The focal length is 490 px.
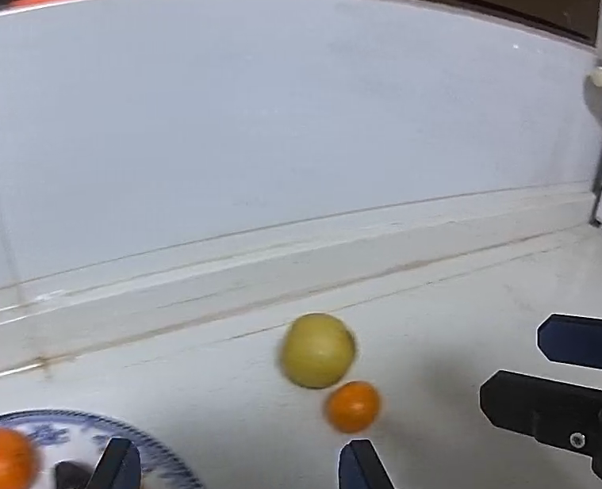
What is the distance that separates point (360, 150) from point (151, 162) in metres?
0.170

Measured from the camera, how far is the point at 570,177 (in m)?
0.583

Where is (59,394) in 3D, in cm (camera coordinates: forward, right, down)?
(28.9, -16.3, 9.8)

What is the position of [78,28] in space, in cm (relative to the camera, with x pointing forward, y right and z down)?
(24.8, -12.5, -13.4)

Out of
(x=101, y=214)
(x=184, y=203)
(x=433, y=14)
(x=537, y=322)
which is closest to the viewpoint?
(x=101, y=214)

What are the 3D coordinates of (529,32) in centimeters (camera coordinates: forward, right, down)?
(43.2, 23.8, -22.6)

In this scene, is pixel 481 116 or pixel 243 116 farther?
pixel 481 116

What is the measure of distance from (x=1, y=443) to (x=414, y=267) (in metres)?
0.382

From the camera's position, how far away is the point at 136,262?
33.7cm

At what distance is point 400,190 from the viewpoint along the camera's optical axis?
43.7 centimetres

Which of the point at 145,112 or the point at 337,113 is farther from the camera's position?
the point at 337,113

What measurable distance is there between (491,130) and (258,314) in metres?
0.299

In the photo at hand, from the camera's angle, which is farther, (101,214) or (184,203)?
(184,203)

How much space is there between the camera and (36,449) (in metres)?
0.236

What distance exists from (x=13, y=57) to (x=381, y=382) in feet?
1.041

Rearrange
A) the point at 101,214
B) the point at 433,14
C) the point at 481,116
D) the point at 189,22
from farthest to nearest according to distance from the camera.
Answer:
the point at 481,116 → the point at 433,14 → the point at 101,214 → the point at 189,22

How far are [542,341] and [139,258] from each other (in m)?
0.270

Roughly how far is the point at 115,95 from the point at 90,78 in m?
0.020

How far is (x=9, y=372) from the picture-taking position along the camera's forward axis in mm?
300

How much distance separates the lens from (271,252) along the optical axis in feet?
1.267

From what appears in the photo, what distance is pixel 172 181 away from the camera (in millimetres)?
325

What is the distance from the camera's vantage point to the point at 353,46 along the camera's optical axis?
13.66 inches

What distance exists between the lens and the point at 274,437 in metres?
0.277
